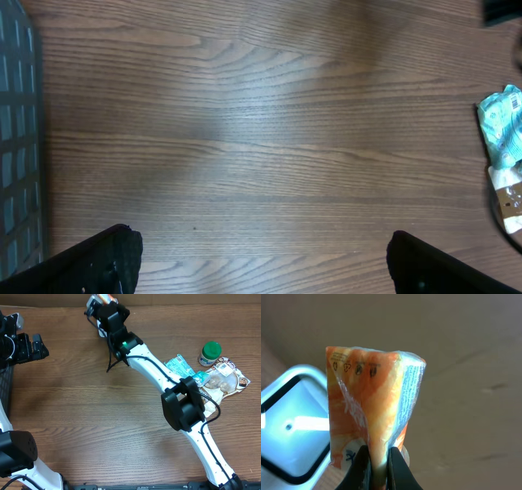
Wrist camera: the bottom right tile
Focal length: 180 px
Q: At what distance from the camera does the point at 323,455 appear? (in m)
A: 0.161
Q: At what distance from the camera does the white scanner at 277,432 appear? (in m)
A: 0.140
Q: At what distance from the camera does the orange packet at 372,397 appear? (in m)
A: 0.071
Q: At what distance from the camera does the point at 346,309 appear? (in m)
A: 0.198
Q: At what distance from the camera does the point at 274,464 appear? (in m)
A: 0.134
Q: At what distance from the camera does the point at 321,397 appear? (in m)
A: 0.171
